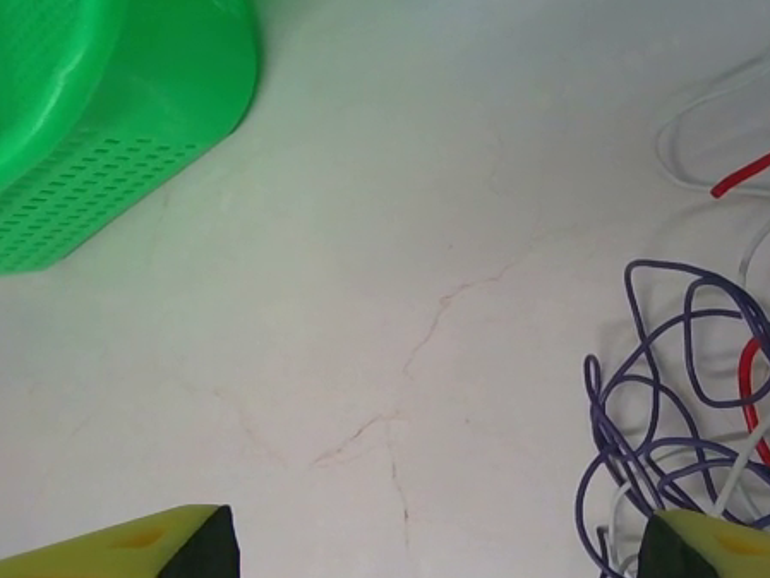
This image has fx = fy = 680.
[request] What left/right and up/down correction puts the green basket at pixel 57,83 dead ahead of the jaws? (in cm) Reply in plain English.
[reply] You point straight at the green basket at pixel 57,83 after moving 11.3 cm to the left and 4.0 cm up.
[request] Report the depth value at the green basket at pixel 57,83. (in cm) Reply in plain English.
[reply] The z-distance from the camera to the green basket at pixel 57,83 is 19.8 cm.
